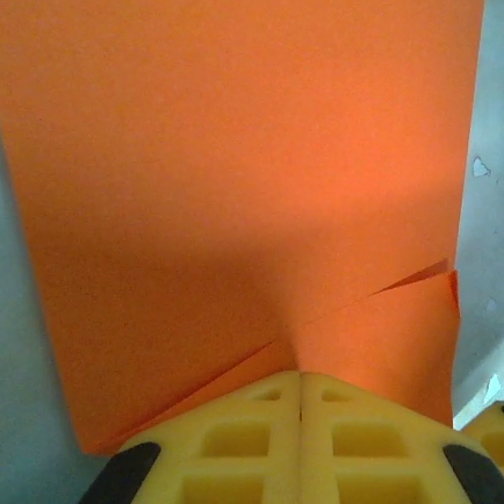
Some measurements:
In the image, the sideways direction toward the white fleck seen at (x=481, y=170) for the gripper is right.
Gripper direction (vertical, image) to get closer to the white fleck seen at (x=481, y=170): up.
